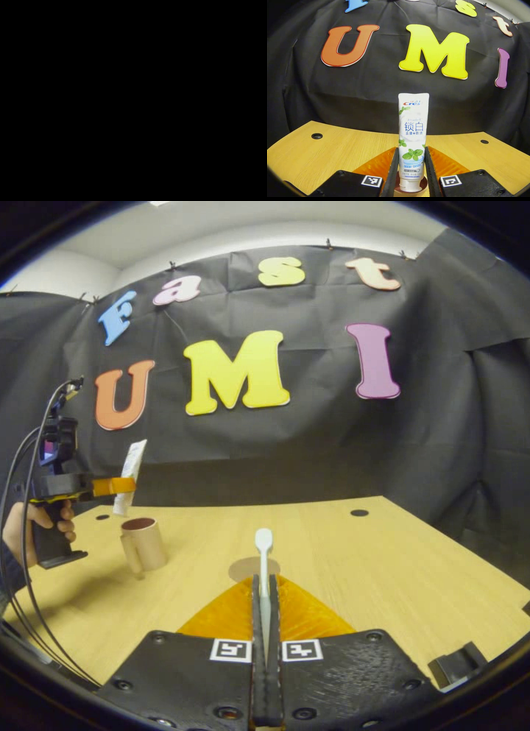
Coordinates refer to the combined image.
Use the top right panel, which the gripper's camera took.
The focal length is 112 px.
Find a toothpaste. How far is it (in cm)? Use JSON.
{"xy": [412, 139], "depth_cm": 11.2}
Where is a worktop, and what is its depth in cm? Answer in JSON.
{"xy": [337, 149], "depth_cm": 28.7}
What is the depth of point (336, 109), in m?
0.437
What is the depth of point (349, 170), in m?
0.214
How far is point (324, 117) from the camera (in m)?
0.432
